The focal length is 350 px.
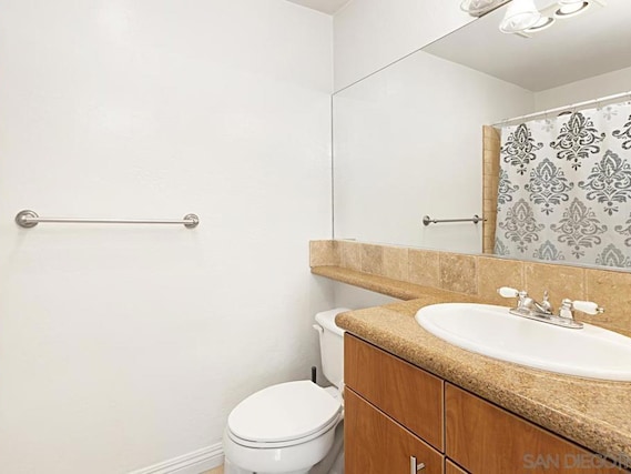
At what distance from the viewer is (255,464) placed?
1153mm

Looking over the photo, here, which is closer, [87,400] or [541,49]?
[541,49]

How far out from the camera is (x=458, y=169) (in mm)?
1377

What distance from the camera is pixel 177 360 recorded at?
5.10ft

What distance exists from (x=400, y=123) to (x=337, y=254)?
0.76 meters

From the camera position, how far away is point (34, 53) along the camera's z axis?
1250mm

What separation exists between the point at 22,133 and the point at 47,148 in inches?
3.2

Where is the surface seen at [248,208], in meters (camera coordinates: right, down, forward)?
(-0.33, -0.14, 1.70)

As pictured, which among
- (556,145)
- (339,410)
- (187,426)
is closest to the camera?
(556,145)

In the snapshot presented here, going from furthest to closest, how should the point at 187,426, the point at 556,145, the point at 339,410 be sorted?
1. the point at 187,426
2. the point at 339,410
3. the point at 556,145

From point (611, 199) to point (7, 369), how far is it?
2.02 m

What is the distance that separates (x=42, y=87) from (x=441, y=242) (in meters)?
1.64

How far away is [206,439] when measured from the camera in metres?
1.63

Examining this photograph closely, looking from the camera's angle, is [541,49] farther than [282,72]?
No

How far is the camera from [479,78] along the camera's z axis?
1.31 metres

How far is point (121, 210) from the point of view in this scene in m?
1.42

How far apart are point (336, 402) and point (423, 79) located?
140 cm

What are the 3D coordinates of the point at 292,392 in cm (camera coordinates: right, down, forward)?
(-10, 66, 148)

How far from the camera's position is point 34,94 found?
1255 millimetres

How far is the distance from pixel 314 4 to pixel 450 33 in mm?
847

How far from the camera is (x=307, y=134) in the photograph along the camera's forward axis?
1881 mm

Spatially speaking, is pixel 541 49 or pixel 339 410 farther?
pixel 339 410

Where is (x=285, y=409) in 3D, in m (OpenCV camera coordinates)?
(-0.12, 0.67, 1.36)
